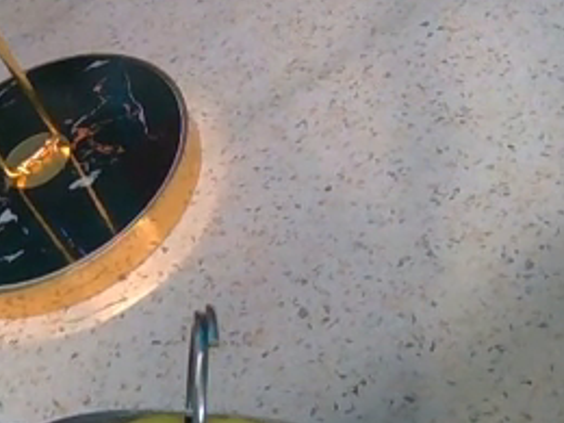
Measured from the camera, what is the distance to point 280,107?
41.2 centimetres

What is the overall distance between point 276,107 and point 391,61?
60 mm

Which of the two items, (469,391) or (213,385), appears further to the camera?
(213,385)

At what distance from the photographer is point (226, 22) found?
1.533 feet

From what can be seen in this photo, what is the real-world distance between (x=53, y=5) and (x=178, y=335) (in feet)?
0.917

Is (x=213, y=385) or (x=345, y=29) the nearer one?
(x=213, y=385)

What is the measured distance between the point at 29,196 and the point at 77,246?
0.150 feet

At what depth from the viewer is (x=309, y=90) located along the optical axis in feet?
1.362

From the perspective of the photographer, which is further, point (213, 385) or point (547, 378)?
point (213, 385)

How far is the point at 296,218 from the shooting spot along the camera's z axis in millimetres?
366

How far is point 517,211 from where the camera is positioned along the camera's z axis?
1.123 ft

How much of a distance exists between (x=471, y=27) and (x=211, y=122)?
0.134m

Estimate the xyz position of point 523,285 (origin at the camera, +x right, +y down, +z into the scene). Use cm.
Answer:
(8.7, 2.6, 32.1)

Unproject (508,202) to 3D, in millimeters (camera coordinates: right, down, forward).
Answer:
(88, -4, 345)

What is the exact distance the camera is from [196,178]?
1.284ft

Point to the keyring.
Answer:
(198, 365)

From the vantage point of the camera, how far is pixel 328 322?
33.1 centimetres

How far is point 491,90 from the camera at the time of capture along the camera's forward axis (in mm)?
386
